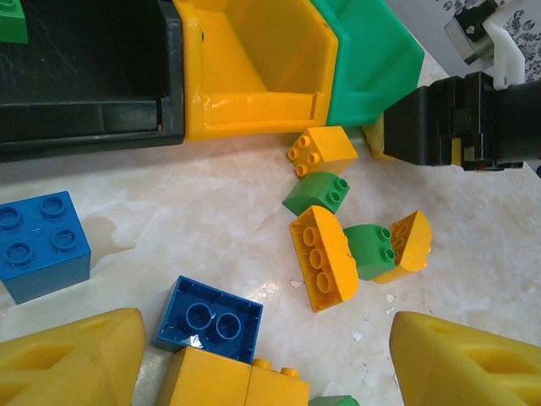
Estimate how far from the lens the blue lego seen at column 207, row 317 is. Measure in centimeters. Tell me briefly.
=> Close to 16.6 cm.
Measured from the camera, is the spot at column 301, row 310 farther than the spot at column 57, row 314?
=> yes
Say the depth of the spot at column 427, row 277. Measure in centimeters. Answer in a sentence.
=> It's 28.2 cm away.
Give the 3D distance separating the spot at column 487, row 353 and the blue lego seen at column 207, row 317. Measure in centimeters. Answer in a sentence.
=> My estimate is 12.4 cm.
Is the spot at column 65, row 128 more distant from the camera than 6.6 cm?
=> yes
